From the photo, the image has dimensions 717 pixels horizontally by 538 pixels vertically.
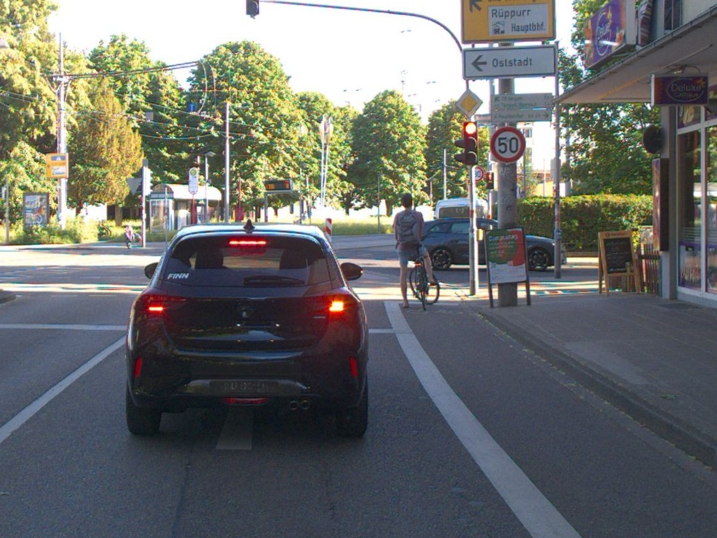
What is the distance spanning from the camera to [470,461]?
682 centimetres

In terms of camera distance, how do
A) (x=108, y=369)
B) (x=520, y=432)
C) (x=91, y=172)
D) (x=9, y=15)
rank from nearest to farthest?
1. (x=520, y=432)
2. (x=108, y=369)
3. (x=9, y=15)
4. (x=91, y=172)

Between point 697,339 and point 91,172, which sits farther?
point 91,172

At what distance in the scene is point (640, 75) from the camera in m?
15.4

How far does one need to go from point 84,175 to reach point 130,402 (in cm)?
5510

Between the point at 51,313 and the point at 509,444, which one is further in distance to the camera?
the point at 51,313

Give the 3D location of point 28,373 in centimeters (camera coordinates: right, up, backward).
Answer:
(-315, -96, -992)

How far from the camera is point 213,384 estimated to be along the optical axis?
6.75 metres

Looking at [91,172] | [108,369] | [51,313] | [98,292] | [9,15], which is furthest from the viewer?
[91,172]

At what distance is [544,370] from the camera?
10721 millimetres

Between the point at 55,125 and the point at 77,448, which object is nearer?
the point at 77,448

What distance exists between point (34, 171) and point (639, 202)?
35.1 metres

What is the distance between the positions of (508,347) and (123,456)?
6604 mm

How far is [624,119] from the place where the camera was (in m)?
38.9

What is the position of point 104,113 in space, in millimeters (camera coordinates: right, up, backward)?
(-15124, 8802, -61684)

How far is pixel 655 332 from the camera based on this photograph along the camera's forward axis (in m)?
12.6

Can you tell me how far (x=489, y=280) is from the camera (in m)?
25.4

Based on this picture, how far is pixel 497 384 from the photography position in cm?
985

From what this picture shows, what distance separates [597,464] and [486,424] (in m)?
1.31

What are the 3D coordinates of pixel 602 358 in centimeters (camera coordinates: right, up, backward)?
(238, -83, -1056)

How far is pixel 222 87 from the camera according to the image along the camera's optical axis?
7311 cm

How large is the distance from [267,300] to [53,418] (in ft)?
6.80

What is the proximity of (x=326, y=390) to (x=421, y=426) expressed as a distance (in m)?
1.19
